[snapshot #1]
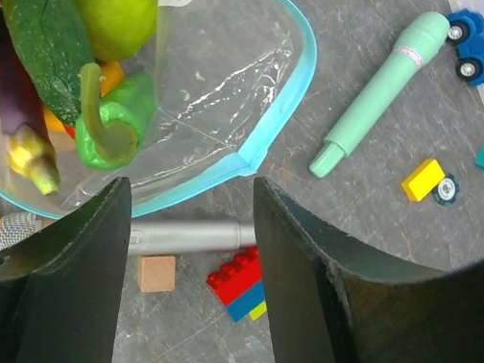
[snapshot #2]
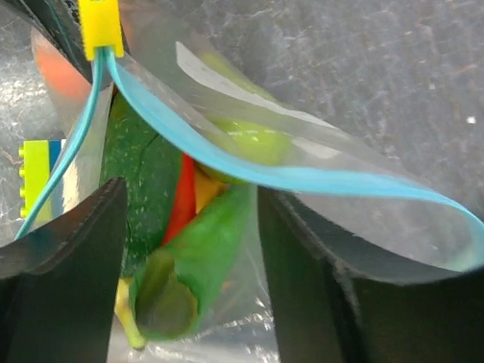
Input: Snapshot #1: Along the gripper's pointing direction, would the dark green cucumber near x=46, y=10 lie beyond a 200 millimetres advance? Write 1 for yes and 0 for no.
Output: 0
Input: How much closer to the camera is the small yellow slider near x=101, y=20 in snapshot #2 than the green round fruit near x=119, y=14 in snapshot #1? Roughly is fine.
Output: 174 millimetres.
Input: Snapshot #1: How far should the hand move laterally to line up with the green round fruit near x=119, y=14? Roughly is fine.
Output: 50 millimetres left.
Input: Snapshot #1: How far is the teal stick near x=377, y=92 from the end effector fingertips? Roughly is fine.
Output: 363 millimetres.
